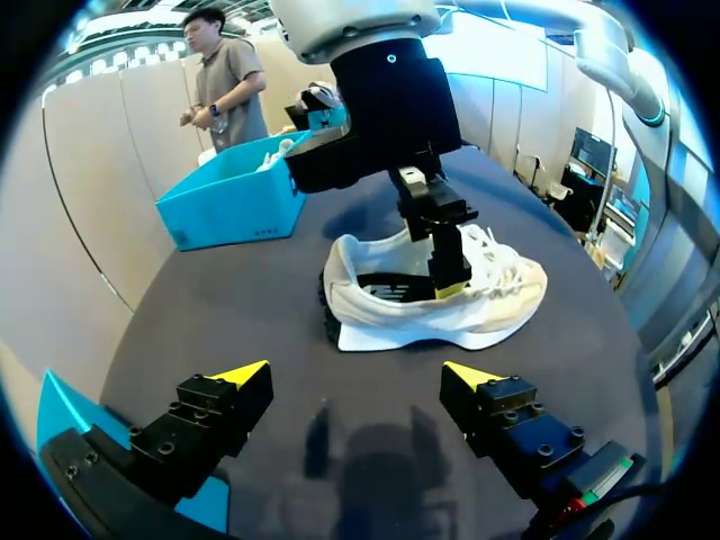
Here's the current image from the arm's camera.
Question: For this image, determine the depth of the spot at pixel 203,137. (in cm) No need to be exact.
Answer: ~171 centimeters.

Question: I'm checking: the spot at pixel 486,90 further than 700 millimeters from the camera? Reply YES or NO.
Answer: YES.

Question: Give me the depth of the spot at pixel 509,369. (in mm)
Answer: ~220 millimeters.

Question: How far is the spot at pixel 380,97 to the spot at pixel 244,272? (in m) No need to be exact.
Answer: ~0.35 meters.

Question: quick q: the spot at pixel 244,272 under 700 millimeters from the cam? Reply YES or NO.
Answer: YES.

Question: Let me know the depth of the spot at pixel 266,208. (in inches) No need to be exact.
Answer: ~15 inches.

